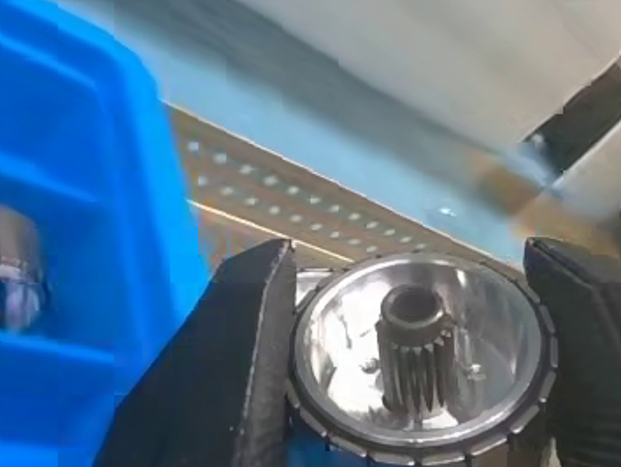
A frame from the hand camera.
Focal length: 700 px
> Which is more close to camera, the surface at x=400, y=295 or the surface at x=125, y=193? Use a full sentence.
Of the surface at x=400, y=295 and the surface at x=125, y=193, nearest the camera position is the surface at x=400, y=295.
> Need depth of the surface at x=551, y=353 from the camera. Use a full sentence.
Seen from the camera, the surface at x=551, y=353 lies at a depth of 3 inches.
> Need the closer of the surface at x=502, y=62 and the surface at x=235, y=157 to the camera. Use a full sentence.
In this photo, of the surface at x=502, y=62 and the surface at x=235, y=157, the one closer to the camera is the surface at x=235, y=157.
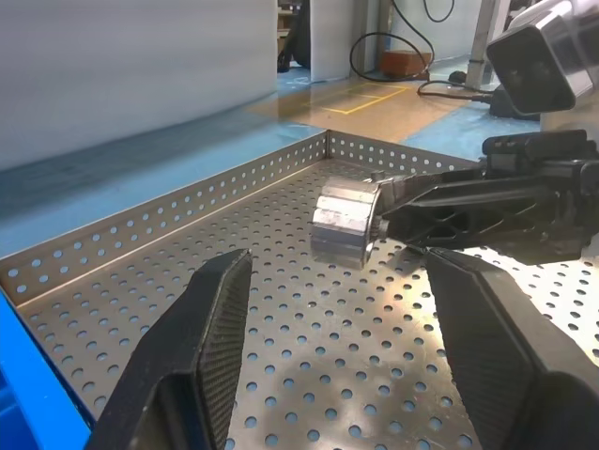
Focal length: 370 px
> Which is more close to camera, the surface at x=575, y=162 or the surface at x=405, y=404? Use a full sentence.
Of the surface at x=575, y=162 and the surface at x=405, y=404, nearest the camera position is the surface at x=575, y=162.
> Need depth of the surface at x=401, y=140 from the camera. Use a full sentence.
Seen from the camera, the surface at x=401, y=140 lies at a depth of 23 inches.
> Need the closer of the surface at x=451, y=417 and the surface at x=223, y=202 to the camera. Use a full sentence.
In this photo, of the surface at x=451, y=417 and the surface at x=223, y=202, the one closer to the camera is the surface at x=451, y=417.
